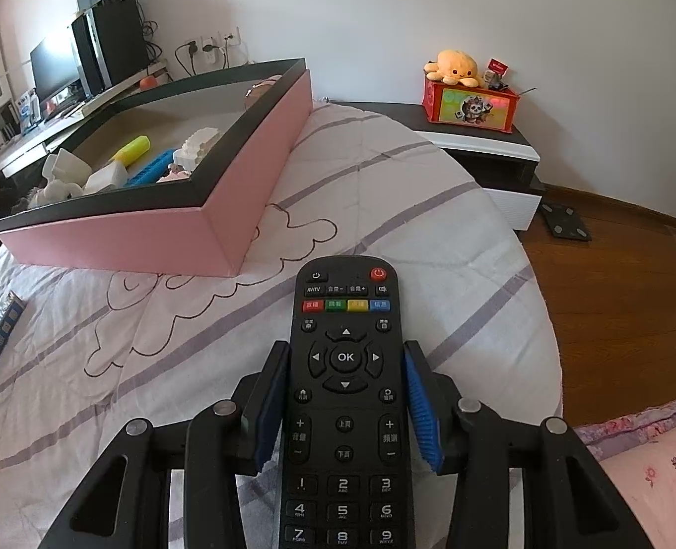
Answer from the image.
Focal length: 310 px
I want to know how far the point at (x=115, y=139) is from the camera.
About 29.9 centimetres from the camera.
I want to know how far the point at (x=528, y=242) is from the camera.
About 111.1 centimetres from the camera.
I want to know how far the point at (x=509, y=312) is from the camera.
About 12.4 centimetres from the camera.
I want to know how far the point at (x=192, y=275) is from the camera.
About 15.2 centimetres from the camera.
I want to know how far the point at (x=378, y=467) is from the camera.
About 8.1 centimetres from the camera.
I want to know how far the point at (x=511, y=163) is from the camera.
About 89.8 centimetres from the camera.
